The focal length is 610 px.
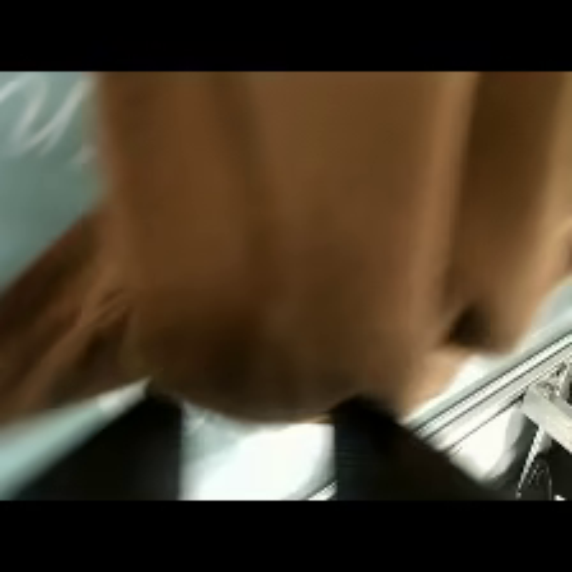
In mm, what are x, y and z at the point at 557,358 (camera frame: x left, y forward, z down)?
(-218, 457, 47)

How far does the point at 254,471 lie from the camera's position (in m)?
0.26

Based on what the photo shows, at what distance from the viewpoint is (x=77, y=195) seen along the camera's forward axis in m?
0.16

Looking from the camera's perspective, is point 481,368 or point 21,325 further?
point 481,368

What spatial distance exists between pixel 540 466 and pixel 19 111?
54.0 centimetres

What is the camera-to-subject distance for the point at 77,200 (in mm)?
163

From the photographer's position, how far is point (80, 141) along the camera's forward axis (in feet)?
0.51

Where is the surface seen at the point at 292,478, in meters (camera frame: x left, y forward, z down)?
(-0.012, 0.284, 0.085)

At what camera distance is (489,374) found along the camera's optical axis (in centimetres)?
39.0

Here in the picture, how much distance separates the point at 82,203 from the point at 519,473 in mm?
488

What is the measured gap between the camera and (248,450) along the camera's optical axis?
25.3cm

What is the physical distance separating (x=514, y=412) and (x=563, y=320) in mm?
76

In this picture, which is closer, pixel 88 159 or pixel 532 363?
pixel 88 159

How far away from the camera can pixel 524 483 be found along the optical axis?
54.5 cm

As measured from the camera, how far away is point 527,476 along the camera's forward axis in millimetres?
541

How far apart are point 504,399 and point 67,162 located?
1.178ft

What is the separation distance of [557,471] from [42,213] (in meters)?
0.53

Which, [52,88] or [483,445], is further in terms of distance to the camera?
[483,445]

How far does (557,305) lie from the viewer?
42.5 cm

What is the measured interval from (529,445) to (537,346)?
127 millimetres

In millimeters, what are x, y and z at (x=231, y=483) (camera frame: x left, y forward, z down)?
(15, 254, 78)
